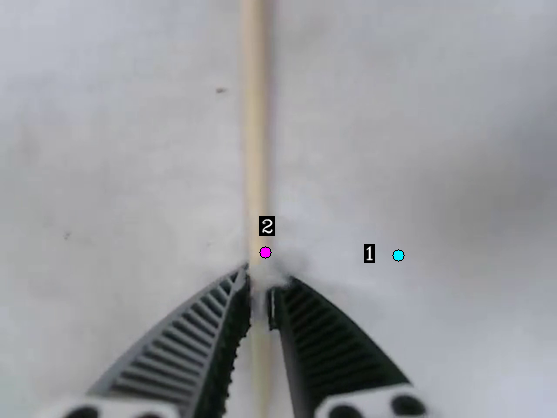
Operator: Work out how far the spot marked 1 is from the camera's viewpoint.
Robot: The range from the camera to the spot marked 1 is 5.0 inches.
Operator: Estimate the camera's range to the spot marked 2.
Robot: The depth of the spot marked 2 is 5.0 inches.
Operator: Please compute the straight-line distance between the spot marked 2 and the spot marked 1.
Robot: A string stretched from the spot marked 2 to the spot marked 1 would measure 1.7 inches.
